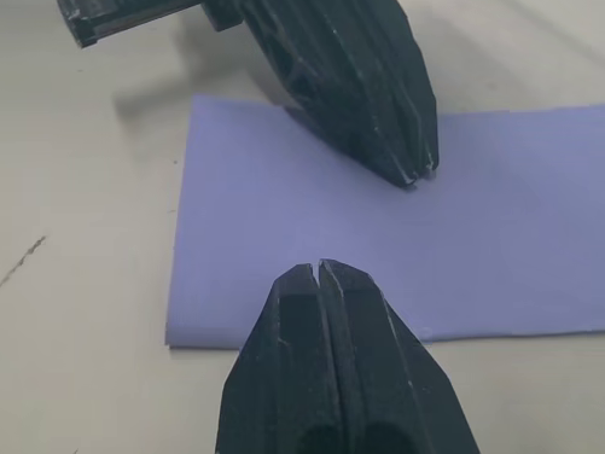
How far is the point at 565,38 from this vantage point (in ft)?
0.582

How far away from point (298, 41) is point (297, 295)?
2.70 inches

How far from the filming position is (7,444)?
0.297ft

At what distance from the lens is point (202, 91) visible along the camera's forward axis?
0.152m

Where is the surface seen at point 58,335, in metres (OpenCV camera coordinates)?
(-0.055, 0.025, 0.104)

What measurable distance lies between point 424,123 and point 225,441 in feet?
0.288

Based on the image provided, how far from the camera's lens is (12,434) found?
0.301ft

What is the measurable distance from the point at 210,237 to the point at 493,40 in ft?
0.429

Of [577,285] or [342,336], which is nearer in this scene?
[342,336]

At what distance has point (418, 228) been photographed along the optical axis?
0.389 ft

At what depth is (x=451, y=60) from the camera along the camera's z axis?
166 mm

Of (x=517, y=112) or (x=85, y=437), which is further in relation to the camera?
(x=517, y=112)

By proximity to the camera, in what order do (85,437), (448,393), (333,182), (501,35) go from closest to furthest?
(448,393)
(85,437)
(333,182)
(501,35)

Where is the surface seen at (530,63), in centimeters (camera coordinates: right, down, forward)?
(7.9, -5.7, 16.7)

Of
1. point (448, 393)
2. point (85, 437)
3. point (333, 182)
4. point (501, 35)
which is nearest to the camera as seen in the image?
point (448, 393)

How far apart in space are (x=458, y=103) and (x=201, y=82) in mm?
83

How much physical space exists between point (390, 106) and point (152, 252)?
2.67 inches

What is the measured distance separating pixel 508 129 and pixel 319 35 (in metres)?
0.066

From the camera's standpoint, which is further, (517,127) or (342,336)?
(517,127)

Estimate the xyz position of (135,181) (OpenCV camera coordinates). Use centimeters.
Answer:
(-4.7, -1.3, 13.0)

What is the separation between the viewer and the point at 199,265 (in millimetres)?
111

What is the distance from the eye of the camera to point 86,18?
0.124 meters

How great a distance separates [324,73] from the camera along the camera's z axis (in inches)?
4.53
